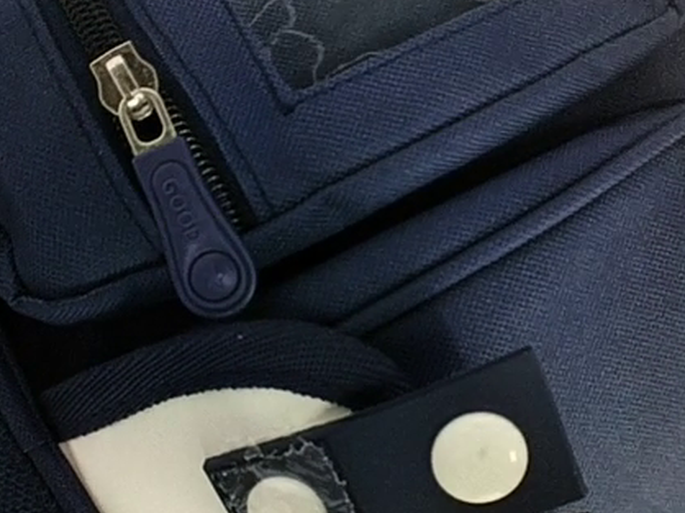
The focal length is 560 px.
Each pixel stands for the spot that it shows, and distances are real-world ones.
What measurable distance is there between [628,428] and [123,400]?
97mm

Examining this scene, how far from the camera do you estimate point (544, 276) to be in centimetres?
9.7

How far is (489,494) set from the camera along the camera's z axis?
0.081 m

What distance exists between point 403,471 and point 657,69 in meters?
0.103

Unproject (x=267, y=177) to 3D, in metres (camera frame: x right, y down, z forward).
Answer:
(-0.012, -0.013, 0.092)

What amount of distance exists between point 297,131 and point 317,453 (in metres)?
0.053

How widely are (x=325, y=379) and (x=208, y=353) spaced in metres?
0.019

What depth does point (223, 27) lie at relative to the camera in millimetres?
90

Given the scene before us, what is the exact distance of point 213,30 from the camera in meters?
0.090

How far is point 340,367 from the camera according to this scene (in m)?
0.088

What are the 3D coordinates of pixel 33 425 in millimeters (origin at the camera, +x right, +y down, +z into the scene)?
(-57, 31, 89)

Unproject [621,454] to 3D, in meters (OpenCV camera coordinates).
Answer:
(0.057, 0.040, 0.099)

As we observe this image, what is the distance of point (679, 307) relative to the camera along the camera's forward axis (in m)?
0.100

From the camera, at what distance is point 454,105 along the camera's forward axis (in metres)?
0.096

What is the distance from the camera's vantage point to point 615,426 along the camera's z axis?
9.9 cm

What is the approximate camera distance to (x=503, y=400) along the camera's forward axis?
0.266ft

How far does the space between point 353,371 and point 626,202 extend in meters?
0.061

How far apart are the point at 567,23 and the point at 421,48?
32 mm
